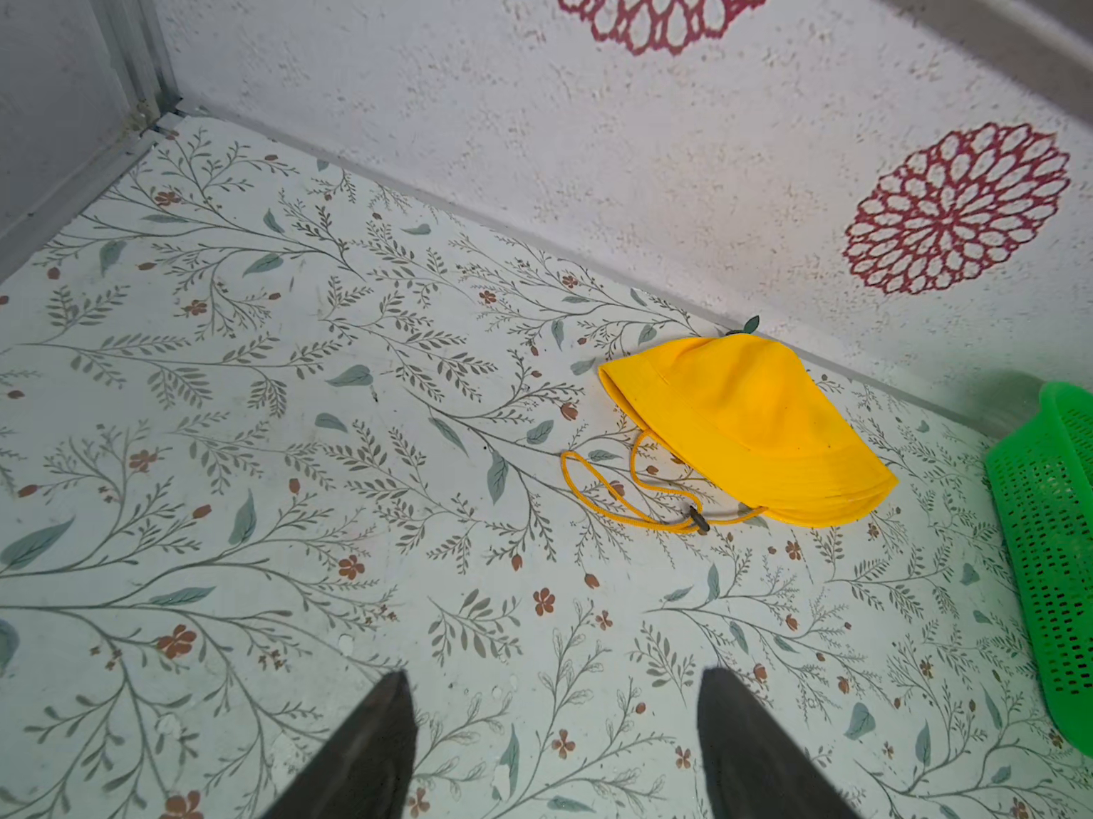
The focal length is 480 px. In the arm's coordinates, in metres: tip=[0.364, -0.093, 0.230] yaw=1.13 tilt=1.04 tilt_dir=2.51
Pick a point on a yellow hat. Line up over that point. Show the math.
Yellow hat: at (739, 422)
Going straight down, the gripper lands at: (434, 725)
Error right in the picture ≈ 0.243 m
Error up in the picture ≈ 0.224 m
Picture right, in the arm's axes = (cos(yaw), sin(yaw)) = (cos(1.13), sin(1.13)) = (0.427, 0.904)
Picture up, in the arm's axes = (-sin(yaw), cos(yaw)) = (-0.904, 0.427)
Move = error right × picture right + error up × picture up = 0.243 × (0.427, 0.904) + 0.224 × (-0.904, 0.427) = (-0.099, 0.315) m
New position = tip + move = (0.364, -0.093) + (-0.099, 0.315) = (0.265, 0.222) m
Distance to move = √((-0.099)² + 0.315²) = 0.330 m
Lined up before the move (within 0.02 m)? 0.330 ≥ 0.02, so no
